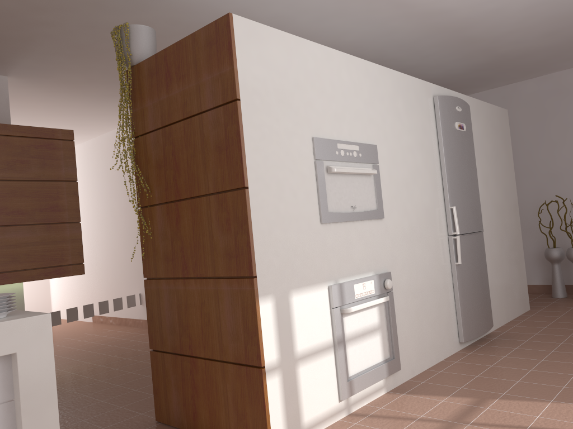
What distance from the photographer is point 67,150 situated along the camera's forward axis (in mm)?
4060

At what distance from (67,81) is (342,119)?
282 centimetres

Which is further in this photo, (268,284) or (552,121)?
(552,121)

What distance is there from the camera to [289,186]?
7.97ft

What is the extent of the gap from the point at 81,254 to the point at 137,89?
6.09ft

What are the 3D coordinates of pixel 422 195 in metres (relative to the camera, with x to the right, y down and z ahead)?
(0.95, -0.13, 3.45)

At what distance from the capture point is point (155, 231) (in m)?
2.70

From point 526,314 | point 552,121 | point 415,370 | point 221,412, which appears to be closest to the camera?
point 221,412

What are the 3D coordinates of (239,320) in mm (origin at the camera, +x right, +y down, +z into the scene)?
(-214, 487, 2268)

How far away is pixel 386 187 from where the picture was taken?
3.11m

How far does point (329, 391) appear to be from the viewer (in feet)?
8.23

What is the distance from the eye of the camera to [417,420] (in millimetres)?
2445

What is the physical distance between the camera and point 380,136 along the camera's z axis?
311 centimetres

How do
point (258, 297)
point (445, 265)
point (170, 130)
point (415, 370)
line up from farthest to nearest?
1. point (445, 265)
2. point (415, 370)
3. point (170, 130)
4. point (258, 297)

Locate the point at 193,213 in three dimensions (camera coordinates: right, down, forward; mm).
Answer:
(-464, -4, 2473)

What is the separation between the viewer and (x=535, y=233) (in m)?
5.79

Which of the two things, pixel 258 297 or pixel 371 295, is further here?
pixel 371 295

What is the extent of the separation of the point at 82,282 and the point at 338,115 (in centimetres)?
554

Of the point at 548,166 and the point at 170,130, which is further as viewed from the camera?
the point at 548,166

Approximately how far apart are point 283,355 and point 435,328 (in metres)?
1.53

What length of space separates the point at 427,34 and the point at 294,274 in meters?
2.70

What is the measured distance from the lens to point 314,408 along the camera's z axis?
2410 mm

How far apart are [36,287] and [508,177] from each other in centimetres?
730
